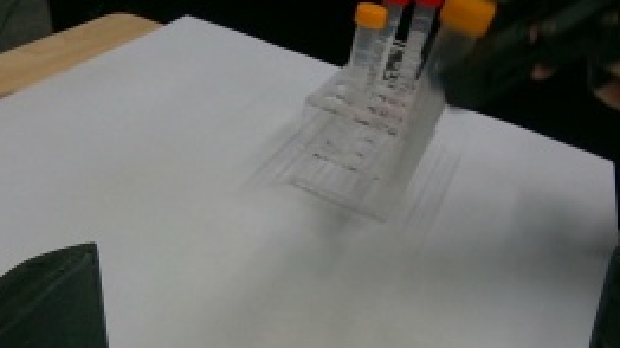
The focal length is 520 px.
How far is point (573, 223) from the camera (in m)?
0.42
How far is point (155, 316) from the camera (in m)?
0.28
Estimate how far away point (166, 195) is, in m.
0.36
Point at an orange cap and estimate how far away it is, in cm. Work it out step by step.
Location: (469, 5)
Edges: (444, 1), (490, 21)
Size in the image = sqrt((490 - 444)**2 + (21 - 1)**2) = 50 px
Real size ~ 2.1 cm
Depth = focal length * real size / size in the image = 520 * 2.1 / 50 = 21.8 cm
